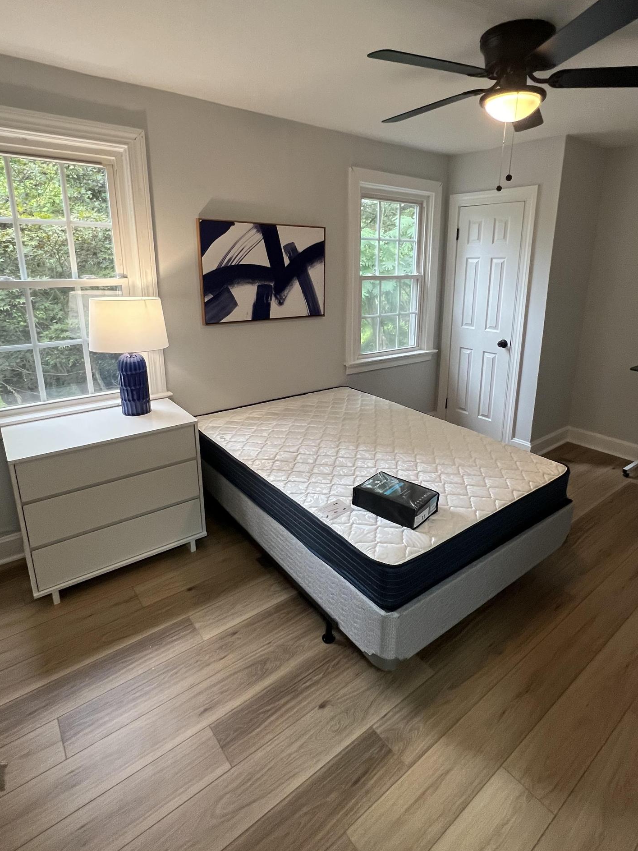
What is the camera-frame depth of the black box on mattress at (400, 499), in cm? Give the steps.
Edge pixels: (356, 486), (433, 514)
Real size across the line of sight: about 33.1 cm
Apparent size = sqrt((433 - 356)^2 + (514 - 486)^2) = 82 px
Focal length: about 460 px
Distance from the camera = focal length * real size / apparent size = 460 * 33.1 / 82 = 185.7 cm
